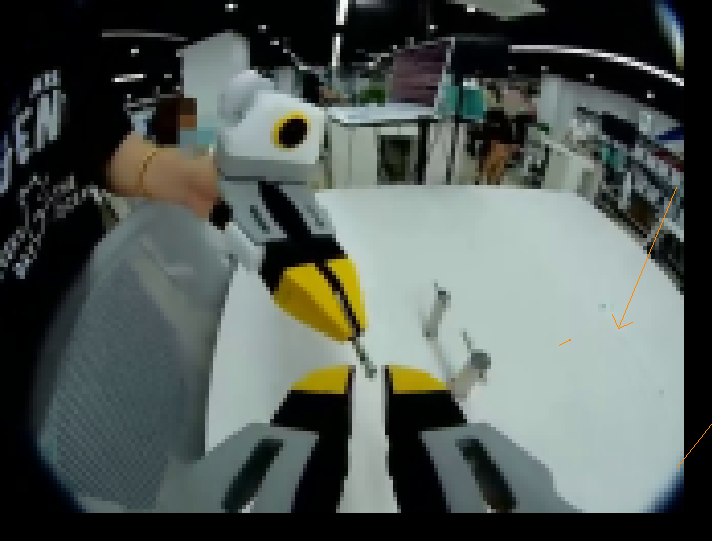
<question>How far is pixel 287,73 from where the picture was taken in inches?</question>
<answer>Roughly 154.4 inches</answer>
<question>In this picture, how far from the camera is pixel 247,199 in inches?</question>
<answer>Roughly 5.8 inches</answer>
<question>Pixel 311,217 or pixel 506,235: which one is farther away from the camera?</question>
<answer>Pixel 506,235</answer>
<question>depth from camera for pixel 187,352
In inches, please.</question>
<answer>Roughly 9.9 inches</answer>
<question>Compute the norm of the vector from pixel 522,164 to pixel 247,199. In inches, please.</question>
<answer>Roughly 103.6 inches</answer>
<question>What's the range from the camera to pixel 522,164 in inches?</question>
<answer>Roughly 71.4 inches</answer>
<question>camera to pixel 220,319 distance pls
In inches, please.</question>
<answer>Roughly 12.3 inches</answer>
